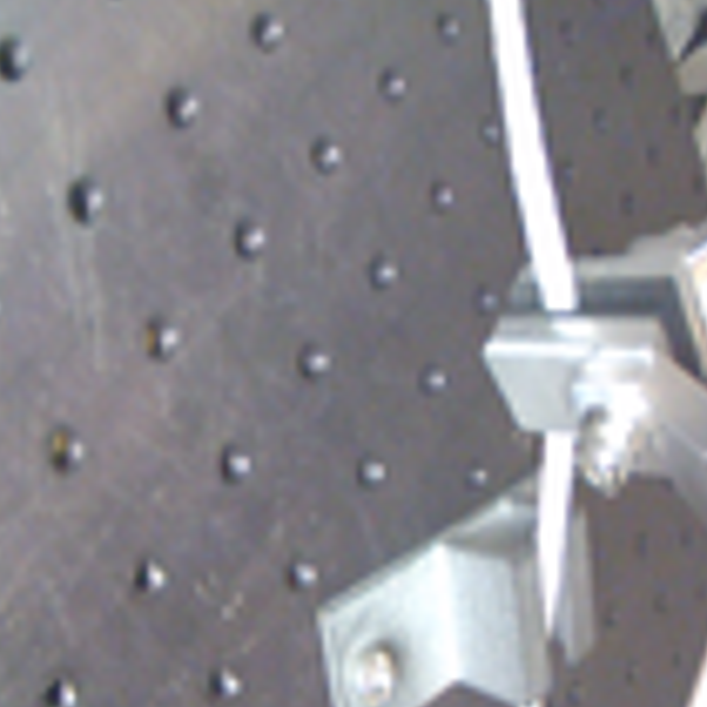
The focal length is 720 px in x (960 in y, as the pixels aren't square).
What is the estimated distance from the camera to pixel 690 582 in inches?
9.74

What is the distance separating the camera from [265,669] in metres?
0.14

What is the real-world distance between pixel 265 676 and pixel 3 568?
0.186 ft

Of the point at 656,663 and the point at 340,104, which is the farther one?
the point at 656,663

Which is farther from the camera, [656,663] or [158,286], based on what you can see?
[656,663]

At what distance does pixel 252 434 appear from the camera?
0.14 metres

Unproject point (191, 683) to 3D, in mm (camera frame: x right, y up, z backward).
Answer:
(-32, -49, -134)

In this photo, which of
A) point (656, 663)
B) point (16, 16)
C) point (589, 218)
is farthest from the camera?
point (656, 663)

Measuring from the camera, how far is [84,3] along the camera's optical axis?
122 millimetres

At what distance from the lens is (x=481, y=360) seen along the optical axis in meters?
0.18

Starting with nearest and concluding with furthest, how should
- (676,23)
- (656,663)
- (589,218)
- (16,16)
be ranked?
(16,16)
(589,218)
(656,663)
(676,23)

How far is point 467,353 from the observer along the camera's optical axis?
0.581 feet

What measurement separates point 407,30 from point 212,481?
92mm

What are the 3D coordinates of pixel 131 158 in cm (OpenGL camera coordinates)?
(-4.1, 2.7, -12.8)

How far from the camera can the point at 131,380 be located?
128 millimetres

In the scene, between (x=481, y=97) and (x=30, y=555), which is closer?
(x=30, y=555)

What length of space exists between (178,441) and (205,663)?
34 millimetres

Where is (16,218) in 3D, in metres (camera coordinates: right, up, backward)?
(-0.059, 0.017, -0.115)

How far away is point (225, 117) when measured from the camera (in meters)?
0.14

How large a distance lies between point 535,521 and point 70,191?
122mm

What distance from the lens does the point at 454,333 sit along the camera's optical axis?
174 millimetres

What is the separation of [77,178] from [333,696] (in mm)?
98

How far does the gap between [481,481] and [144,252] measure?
0.10 meters
